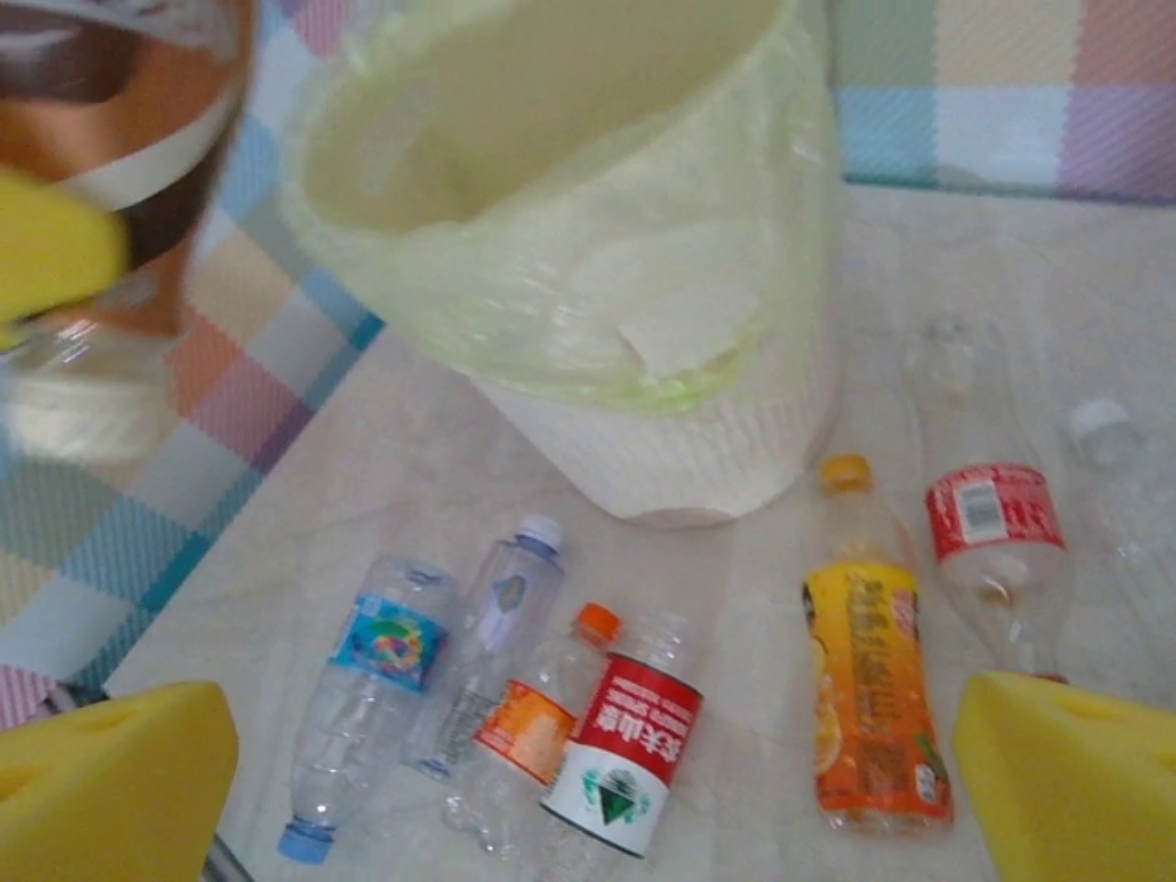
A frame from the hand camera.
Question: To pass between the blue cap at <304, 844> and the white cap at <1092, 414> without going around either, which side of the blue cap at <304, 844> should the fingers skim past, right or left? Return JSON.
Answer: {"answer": "right"}

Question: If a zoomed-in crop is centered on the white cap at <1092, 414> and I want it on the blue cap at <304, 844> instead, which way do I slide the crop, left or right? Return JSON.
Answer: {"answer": "left"}

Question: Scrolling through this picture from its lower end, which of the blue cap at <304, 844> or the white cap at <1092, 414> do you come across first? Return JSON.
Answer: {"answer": "the blue cap"}

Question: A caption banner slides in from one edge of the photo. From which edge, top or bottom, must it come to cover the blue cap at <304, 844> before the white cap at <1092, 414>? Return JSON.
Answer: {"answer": "bottom"}

